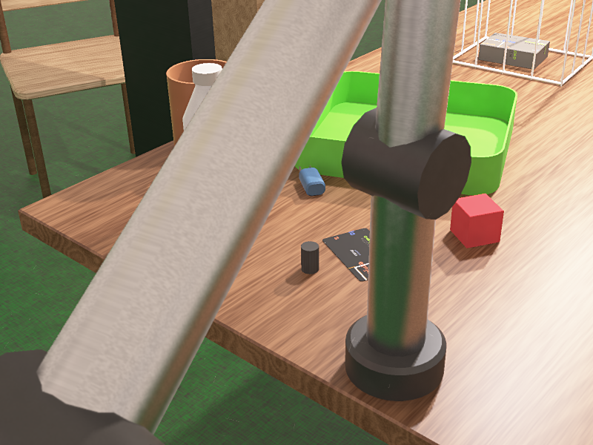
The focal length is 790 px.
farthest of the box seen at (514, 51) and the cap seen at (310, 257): the box
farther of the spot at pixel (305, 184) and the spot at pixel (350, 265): the spot at pixel (305, 184)
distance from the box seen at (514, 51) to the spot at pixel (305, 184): 53.4 cm
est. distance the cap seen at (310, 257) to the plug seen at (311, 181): 16.1 cm
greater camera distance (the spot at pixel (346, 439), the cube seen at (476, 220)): the spot at pixel (346, 439)
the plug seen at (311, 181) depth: 91.5 cm
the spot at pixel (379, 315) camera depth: 61.2 cm
